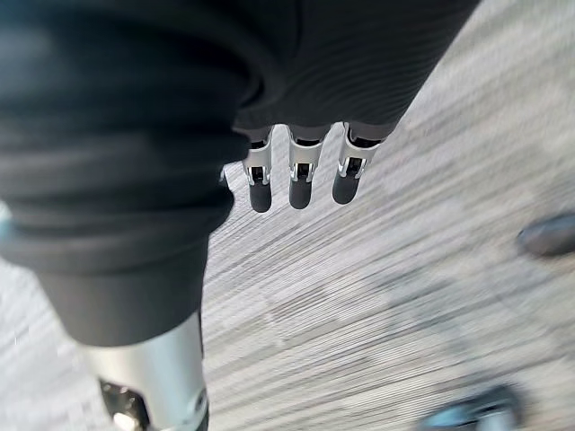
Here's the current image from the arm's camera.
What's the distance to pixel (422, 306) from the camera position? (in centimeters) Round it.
56 cm
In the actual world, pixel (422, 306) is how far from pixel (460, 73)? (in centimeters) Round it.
46 cm
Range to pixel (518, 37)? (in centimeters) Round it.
47 cm
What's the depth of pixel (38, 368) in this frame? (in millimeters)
1017 mm
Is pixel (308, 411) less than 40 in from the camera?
yes
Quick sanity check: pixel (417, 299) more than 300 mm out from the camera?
yes
